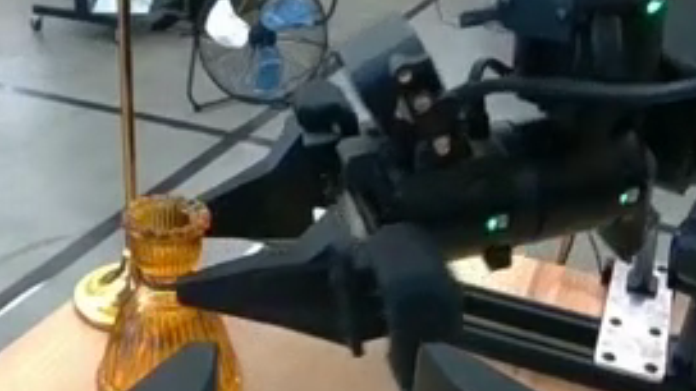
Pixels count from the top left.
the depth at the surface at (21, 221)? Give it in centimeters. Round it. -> 246 cm
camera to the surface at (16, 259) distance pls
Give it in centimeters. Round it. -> 227 cm
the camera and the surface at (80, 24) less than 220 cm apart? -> No
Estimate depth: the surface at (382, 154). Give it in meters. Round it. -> 0.35 m
